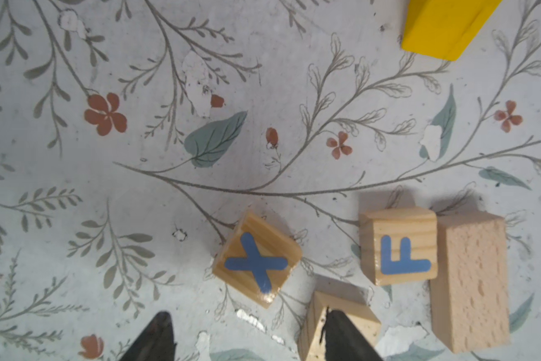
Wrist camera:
[request] If someone said the tan block at pixel <470, 311> is to the right of the X-marked cube at pixel <257, 258> in this photo, would they be wrong?
[a] yes [b] no
[reply] [b] no
[request] Counting items across the picture from one side, which side, left or right, should you count from for the tan block at pixel <470, 311> to be counted before the X-marked cube at pixel <257, 258>?
[a] left [b] right
[reply] [b] right
